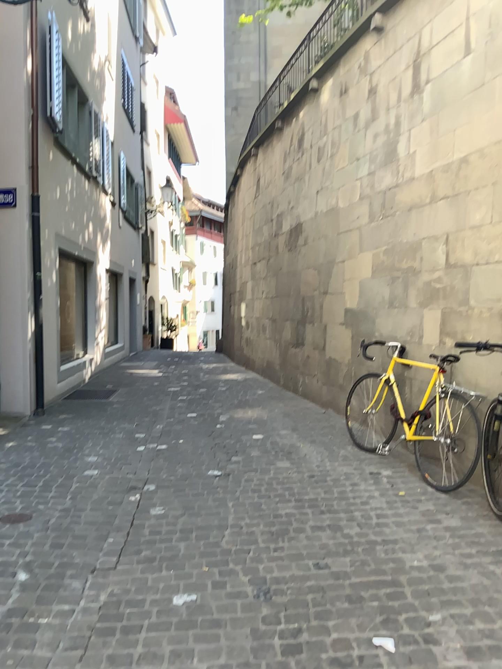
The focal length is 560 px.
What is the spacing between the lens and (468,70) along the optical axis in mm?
4117

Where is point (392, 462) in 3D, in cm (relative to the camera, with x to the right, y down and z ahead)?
(110, 102, 438)

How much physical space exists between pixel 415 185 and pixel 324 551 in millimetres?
3196

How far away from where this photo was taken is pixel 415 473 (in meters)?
4.12

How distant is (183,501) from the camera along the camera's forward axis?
3697 millimetres

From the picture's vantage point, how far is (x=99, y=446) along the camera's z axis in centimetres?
498

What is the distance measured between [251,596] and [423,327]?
9.06ft

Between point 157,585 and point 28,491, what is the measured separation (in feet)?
5.28

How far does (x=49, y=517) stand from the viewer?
338 centimetres

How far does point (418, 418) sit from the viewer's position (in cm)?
423

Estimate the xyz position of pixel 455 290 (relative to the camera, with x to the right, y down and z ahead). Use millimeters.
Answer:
(1494, -313, 4109)

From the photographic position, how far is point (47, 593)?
253 centimetres

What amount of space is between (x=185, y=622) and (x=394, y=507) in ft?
5.49

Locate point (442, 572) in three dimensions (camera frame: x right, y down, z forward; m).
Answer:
(0.91, 1.15, 2.68)

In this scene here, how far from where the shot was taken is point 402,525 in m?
3.23

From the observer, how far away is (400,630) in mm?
2223

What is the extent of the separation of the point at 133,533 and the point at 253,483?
3.55 ft

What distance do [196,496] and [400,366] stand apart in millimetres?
2027
